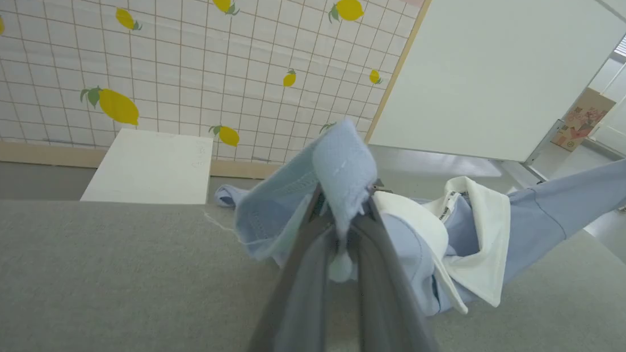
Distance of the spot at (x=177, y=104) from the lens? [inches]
28.0 in

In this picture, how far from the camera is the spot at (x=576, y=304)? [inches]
13.7 in

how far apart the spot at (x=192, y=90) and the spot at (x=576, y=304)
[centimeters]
84.1 cm

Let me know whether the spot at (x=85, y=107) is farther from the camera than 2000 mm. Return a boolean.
false

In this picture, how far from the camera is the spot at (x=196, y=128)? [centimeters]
76.8 cm

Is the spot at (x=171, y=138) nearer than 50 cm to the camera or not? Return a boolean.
false

